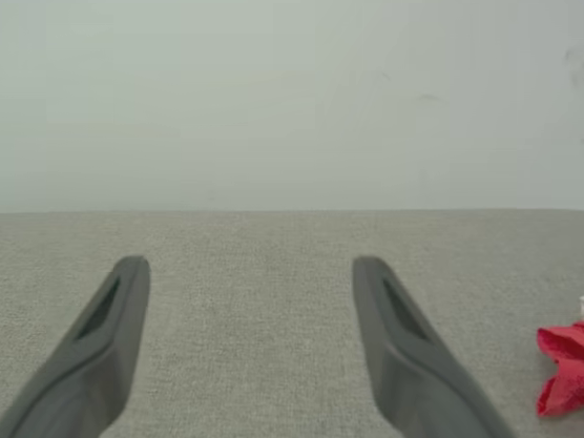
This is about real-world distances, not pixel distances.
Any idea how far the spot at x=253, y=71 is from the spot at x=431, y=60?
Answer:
approx. 20.6 cm
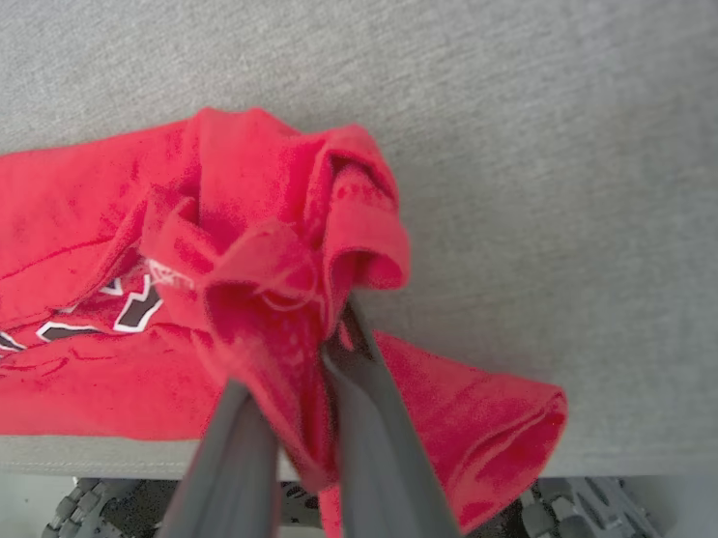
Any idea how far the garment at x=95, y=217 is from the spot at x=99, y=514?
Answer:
approx. 48.8 cm
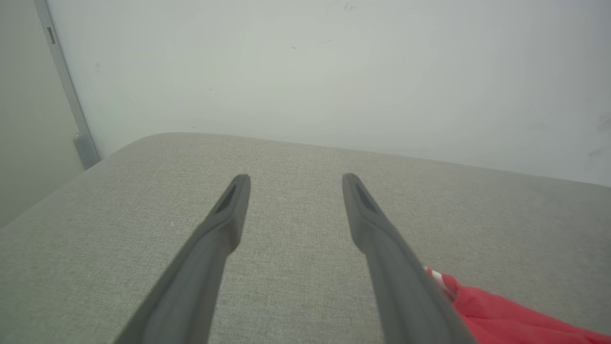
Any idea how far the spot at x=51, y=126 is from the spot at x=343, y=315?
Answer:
approx. 85.3 cm
